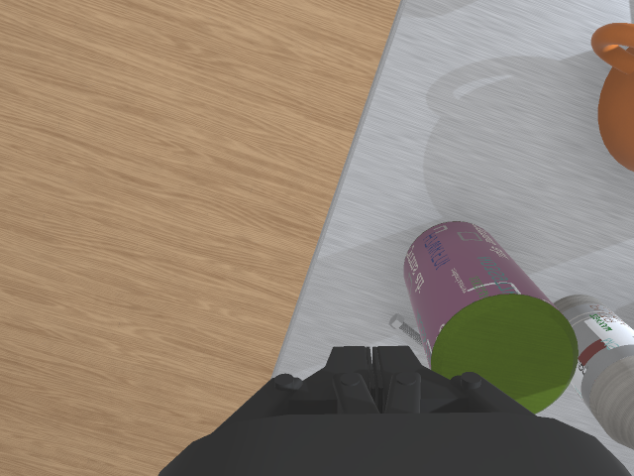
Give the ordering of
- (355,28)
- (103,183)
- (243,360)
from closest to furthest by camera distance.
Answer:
(355,28), (103,183), (243,360)

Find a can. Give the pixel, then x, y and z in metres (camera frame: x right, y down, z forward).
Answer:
(487, 315), at (0.073, 0.033, 0.210)

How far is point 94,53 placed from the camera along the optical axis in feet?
3.729

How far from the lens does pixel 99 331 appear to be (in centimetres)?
135.5

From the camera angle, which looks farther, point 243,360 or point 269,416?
point 243,360

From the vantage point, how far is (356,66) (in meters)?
1.111

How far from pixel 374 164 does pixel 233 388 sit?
1197 millimetres

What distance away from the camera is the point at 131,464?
1.487 meters

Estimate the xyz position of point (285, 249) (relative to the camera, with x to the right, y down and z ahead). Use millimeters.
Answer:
(-76, 28, 1254)

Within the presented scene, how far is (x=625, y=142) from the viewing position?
274 millimetres

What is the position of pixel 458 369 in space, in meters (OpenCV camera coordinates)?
(0.063, 0.058, 0.219)

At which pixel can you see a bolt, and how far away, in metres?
(400, 324), 0.338 metres

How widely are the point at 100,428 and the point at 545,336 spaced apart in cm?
151.4

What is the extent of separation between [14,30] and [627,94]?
125.8 centimetres

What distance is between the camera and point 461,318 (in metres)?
0.213

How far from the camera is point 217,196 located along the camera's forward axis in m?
1.222

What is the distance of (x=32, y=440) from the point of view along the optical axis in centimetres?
147.7

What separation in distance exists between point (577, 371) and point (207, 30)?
1054mm

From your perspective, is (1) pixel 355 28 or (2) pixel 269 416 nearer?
(2) pixel 269 416
